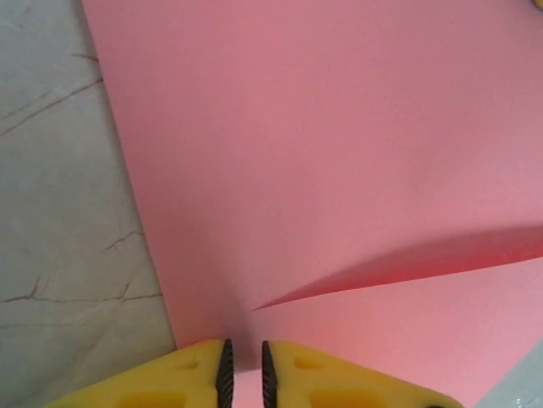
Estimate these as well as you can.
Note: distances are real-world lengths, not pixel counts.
[INFO] distance between pixel (340,15) and pixel (108,344): 7.4 centimetres
[INFO] range to pixel (439,16): 9.3 centimetres
[INFO] pixel (290,165) to pixel (393,393) straight line: 4.4 centimetres
